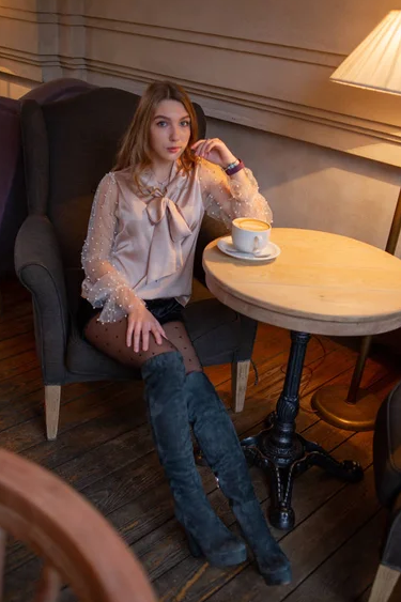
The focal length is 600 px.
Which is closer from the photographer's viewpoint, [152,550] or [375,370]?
[152,550]

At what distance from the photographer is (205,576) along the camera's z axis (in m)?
1.41

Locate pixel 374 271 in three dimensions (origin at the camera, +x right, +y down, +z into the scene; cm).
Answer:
(44, -8, 152)

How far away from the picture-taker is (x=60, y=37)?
305cm

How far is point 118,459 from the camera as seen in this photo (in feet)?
5.72

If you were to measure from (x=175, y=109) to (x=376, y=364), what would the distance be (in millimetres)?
1306

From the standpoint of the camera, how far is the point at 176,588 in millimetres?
1374

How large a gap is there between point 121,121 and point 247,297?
99 centimetres

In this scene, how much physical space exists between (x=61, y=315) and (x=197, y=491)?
0.58 metres

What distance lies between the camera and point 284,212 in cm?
242

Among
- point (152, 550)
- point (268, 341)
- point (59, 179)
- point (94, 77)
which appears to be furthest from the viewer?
point (94, 77)

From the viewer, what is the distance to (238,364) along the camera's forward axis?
1874 millimetres

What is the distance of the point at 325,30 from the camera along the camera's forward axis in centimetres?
202

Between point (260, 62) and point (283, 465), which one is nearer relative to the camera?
point (283, 465)

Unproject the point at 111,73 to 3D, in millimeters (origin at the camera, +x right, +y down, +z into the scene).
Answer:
(-425, -1089, 2906)

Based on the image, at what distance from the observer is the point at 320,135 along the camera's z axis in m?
2.15

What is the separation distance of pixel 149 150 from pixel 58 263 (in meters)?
0.39

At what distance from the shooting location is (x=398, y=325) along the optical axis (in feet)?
4.43

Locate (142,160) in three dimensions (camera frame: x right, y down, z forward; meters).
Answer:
(-0.16, -0.38, 1.64)

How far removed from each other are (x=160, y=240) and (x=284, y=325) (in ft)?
1.61

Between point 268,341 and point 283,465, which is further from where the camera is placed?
point 268,341

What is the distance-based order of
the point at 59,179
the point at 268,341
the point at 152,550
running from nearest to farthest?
the point at 152,550
the point at 59,179
the point at 268,341

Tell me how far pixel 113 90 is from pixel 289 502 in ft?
4.78
